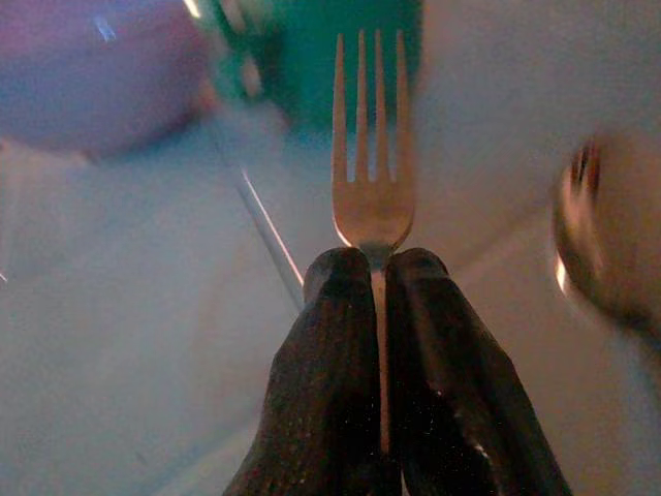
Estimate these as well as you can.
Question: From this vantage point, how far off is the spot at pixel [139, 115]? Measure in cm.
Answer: Roughly 18.7 cm

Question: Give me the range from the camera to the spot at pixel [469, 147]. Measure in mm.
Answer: Roughly 171 mm

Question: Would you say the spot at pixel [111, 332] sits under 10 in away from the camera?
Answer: Yes

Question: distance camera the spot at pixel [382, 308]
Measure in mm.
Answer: Roughly 88 mm

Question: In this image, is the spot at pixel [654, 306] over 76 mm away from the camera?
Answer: Yes

